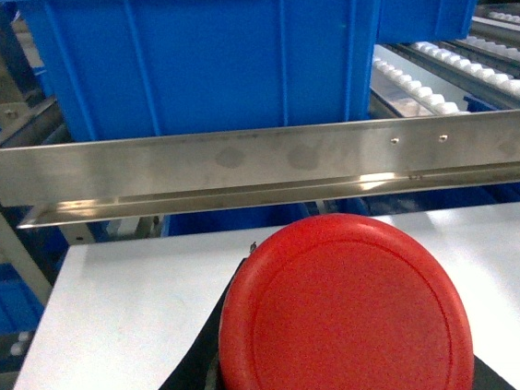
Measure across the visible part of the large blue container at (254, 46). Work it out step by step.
Physical size ≈ 31.1 cm
Edge pixels: (45, 61), (374, 38)
Apparent size = √((374 − 45)² + (61 − 38)²) = 330 px
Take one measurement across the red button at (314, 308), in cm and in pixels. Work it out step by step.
Physical size ≈ 4.1 cm
Edge pixels: (224, 308), (463, 308)
Apparent size = 463 − 224 = 239 px
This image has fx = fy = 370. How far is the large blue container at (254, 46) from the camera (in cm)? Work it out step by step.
Distance from the camera = focal length × physical size / apparent size = 370 × 31.1 / 330 = 34.9 cm
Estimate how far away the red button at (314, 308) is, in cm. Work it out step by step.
Distance from the camera = focal length × physical size / apparent size = 370 × 4.1 / 239 = 6.3 cm
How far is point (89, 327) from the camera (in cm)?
41.9
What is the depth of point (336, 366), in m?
0.061
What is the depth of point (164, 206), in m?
0.426
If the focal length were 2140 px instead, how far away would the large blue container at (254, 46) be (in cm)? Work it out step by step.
Distance from the camera = focal length × physical size / apparent size = 2140 × 31.1 / 330 = 201.7 cm
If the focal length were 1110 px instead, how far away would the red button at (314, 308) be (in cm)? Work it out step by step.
Distance from the camera = focal length × physical size / apparent size = 1110 × 4.1 / 239 = 19.0 cm
